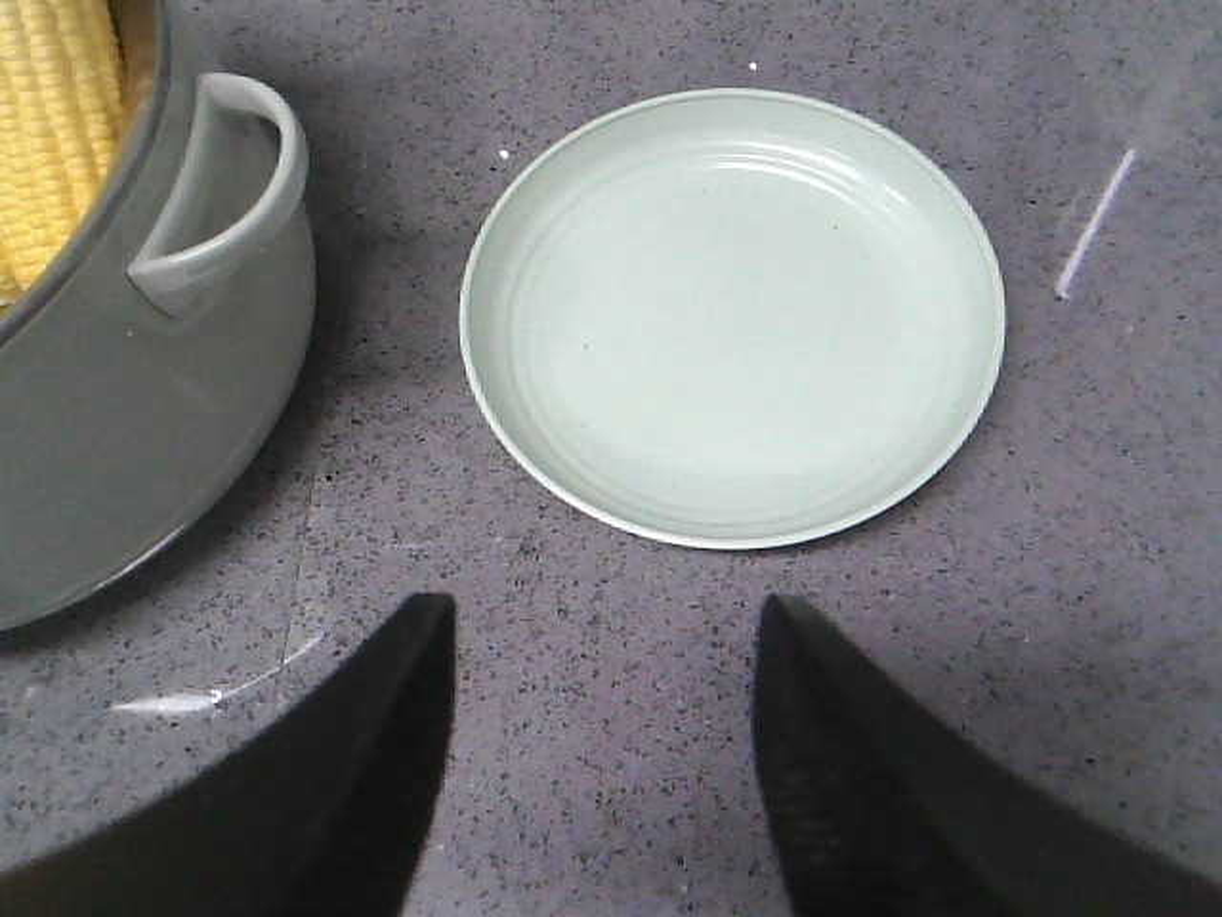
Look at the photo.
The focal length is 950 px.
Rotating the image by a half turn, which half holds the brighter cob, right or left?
right
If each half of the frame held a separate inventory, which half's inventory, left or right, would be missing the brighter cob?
right
